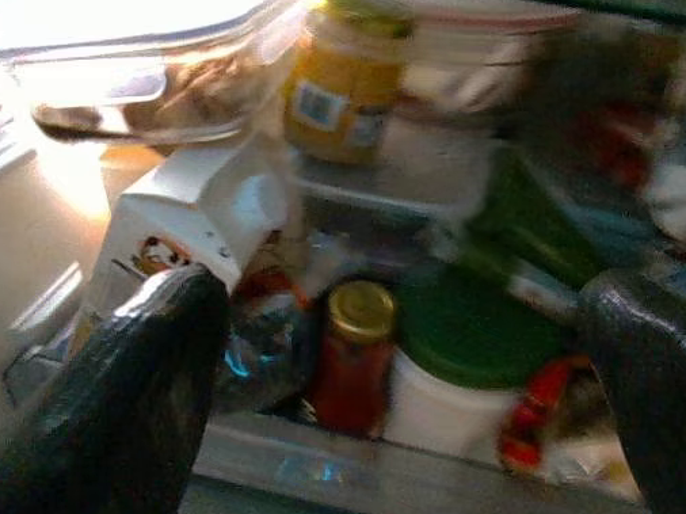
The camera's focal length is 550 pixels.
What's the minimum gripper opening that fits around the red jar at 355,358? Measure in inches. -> around 1.6 in
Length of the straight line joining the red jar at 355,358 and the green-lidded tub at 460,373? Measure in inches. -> around 2.3 in
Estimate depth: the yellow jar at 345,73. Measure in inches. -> around 11.7 in
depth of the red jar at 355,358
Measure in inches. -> around 11.9 in
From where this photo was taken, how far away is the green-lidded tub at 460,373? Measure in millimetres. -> around 296 mm
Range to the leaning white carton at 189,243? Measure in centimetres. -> around 26.2 cm
